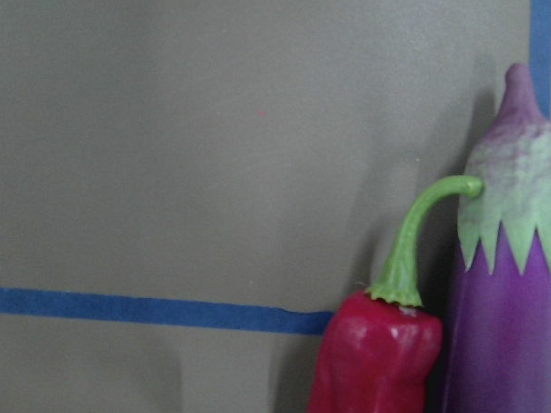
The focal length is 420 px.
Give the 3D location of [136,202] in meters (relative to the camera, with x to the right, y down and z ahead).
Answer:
(-0.054, -0.001, 0.165)

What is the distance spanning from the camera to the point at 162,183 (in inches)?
6.54

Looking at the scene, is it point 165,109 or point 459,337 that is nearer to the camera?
point 459,337

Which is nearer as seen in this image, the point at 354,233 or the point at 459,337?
the point at 459,337

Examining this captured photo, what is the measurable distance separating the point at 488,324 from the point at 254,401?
91mm

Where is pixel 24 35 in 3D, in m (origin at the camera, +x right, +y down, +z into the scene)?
(-0.098, -0.067, 0.165)

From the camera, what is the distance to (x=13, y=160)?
16.4cm

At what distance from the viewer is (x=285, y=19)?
170 millimetres

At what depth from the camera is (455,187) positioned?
0.481 ft

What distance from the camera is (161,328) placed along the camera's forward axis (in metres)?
0.165

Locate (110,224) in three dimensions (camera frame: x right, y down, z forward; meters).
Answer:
(-0.064, 0.007, 0.165)

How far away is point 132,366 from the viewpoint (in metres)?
0.164

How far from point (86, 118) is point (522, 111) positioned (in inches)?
6.46

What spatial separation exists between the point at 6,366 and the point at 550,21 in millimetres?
258

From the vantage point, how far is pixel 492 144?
151 mm

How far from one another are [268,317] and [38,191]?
0.102m

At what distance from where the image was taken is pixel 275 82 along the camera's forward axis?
0.555 feet

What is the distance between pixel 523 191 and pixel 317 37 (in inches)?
3.76

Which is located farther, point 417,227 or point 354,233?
point 354,233

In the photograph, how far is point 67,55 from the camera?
0.165m

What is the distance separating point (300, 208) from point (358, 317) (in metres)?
0.050
